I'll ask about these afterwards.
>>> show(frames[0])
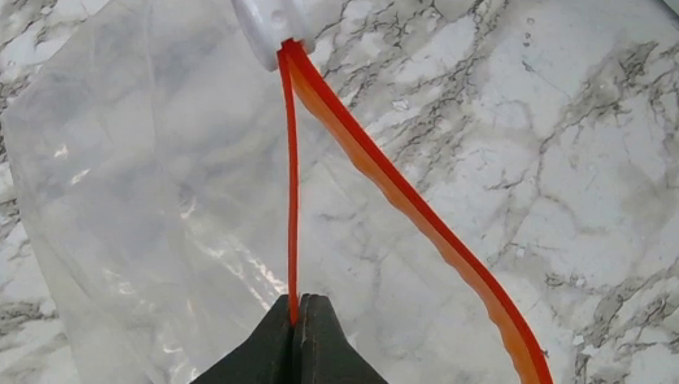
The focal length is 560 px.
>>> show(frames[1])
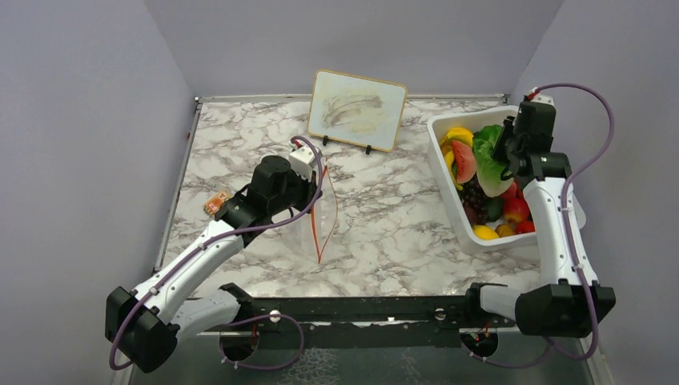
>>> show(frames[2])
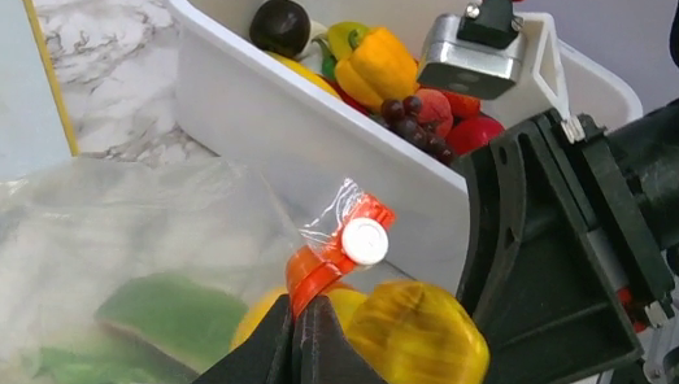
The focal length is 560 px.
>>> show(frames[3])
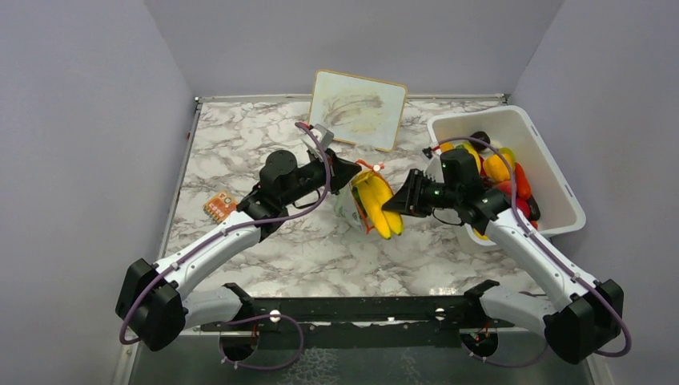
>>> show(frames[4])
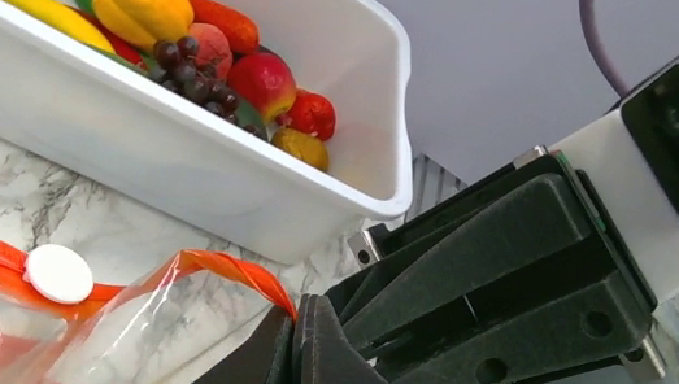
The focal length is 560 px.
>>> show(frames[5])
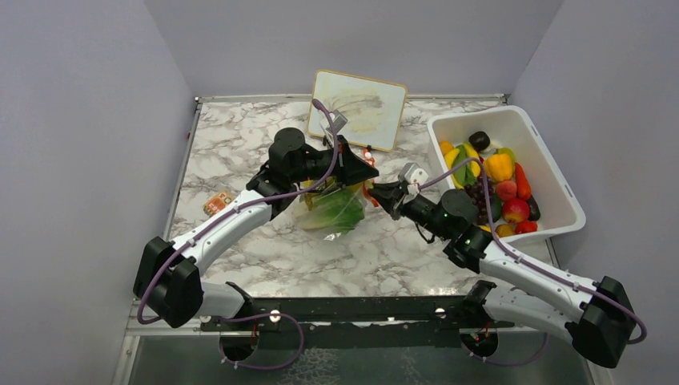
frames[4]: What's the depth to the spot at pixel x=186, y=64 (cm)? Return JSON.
{"estimate_cm": 49.3}
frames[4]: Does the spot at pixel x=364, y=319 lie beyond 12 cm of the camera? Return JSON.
{"estimate": true}
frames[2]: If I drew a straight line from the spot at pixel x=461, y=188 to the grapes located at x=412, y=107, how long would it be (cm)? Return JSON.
{"estimate_cm": 16.1}
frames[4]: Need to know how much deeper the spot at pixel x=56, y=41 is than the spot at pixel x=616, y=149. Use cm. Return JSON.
{"estimate_cm": 17.4}
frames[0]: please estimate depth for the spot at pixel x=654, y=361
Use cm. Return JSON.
{"estimate_cm": 36.5}
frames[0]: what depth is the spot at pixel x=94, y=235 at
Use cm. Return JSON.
{"estimate_cm": 31.7}
